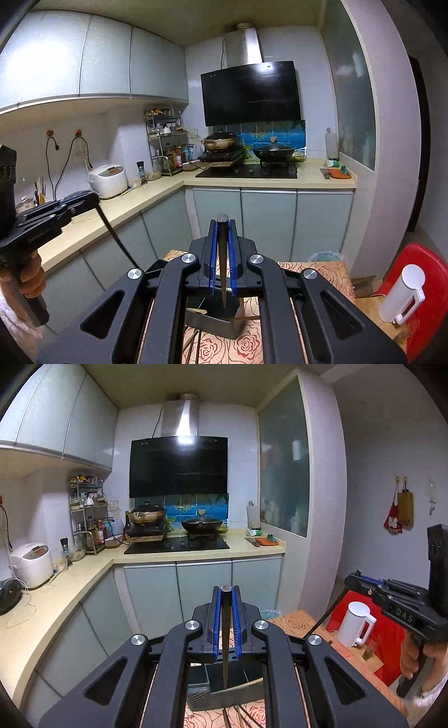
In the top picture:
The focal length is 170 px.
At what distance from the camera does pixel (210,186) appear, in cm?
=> Pixel (210,186) sits 121.3 cm from the camera.
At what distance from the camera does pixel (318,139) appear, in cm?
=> Pixel (318,139) sits 131.3 cm from the camera.
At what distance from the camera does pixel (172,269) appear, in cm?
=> Pixel (172,269) sits 6.9 cm from the camera.
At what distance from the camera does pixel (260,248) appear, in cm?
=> Pixel (260,248) sits 121.6 cm from the camera.
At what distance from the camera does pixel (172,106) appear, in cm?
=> Pixel (172,106) sits 152.1 cm from the camera.
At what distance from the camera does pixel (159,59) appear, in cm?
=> Pixel (159,59) sits 116.8 cm from the camera.
